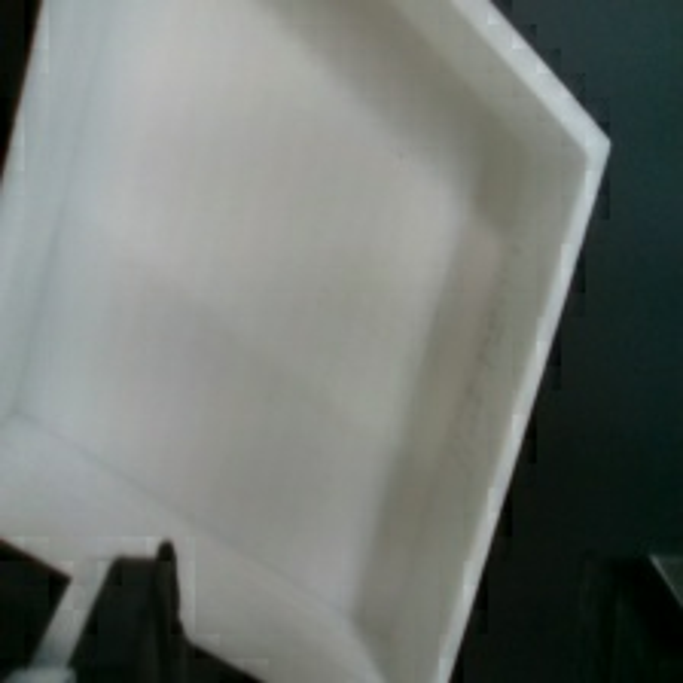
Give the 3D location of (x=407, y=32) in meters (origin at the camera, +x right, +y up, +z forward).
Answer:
(0.016, 0.046, 0.131)

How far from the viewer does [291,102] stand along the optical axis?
12.8 cm

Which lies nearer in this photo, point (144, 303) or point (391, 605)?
point (144, 303)

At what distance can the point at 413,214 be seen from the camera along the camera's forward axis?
13.7cm

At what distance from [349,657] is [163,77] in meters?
0.10

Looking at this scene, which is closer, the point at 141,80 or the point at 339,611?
the point at 141,80

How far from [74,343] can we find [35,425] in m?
0.01

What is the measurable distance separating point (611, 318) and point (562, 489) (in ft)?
0.11

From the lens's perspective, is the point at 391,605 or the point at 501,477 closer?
the point at 501,477

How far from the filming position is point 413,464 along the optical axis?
144 mm

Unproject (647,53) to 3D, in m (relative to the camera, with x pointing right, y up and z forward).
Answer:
(0.093, 0.049, 0.148)

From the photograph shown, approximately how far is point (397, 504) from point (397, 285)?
3.7 centimetres

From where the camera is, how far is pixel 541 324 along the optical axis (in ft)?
0.41

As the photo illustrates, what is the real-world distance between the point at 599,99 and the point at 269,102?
0.324 feet

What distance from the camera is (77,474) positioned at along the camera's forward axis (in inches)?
4.86

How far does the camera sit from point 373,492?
143 millimetres

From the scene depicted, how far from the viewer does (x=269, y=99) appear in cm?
12.7

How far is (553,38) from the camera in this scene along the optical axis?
14.1 centimetres

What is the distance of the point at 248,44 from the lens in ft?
0.41

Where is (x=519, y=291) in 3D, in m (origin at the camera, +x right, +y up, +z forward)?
(0.048, 0.007, 0.134)

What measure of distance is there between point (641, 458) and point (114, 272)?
16.7cm
